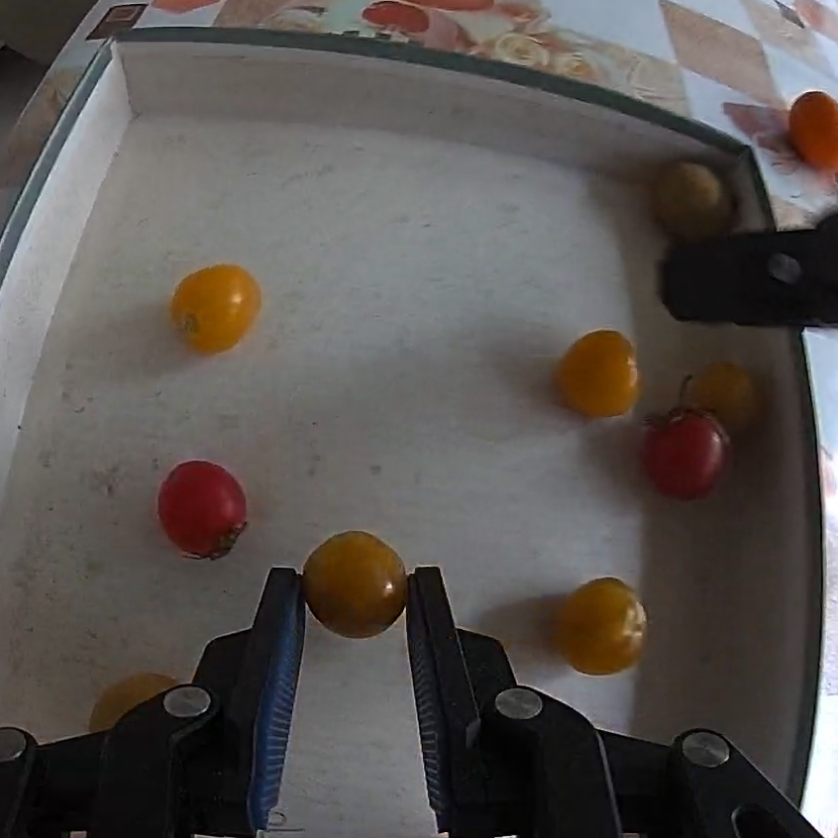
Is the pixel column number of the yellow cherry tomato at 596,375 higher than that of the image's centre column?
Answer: Yes.
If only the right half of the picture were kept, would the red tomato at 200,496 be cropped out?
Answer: Yes.
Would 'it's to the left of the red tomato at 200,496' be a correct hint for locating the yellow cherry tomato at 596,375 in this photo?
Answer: No.
